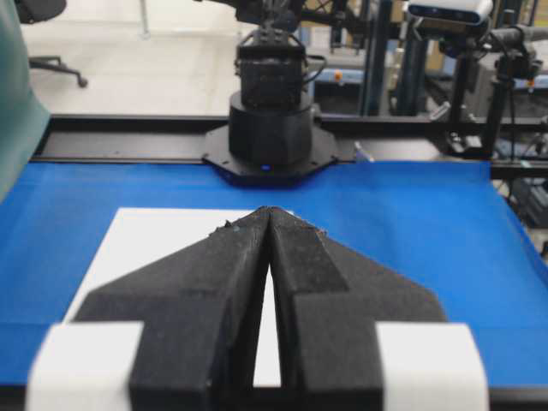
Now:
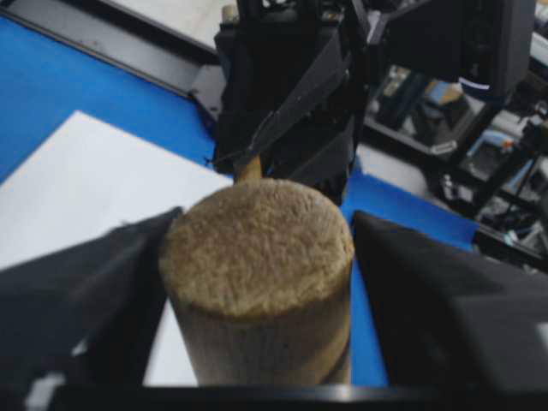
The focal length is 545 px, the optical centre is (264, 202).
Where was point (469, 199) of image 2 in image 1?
[478, 144]
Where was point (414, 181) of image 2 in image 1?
[424, 149]
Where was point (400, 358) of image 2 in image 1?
on the gripper
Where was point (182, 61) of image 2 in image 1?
[190, 136]
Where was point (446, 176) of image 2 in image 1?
[453, 134]
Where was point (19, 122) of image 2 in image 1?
[79, 233]
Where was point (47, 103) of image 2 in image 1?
[95, 211]
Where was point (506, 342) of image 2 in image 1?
on the gripper
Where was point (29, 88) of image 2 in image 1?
[78, 206]
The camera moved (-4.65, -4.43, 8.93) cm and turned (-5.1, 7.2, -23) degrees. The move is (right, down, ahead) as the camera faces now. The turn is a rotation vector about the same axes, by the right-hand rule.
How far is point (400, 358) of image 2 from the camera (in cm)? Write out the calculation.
Same point in image 1: it moves with the camera, so can't triangulate
Depth by eye ≈ 12.6 cm
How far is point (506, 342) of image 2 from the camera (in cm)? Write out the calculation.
Same point in image 1: it moves with the camera, so can't triangulate
Depth by eye ≈ 8.8 cm
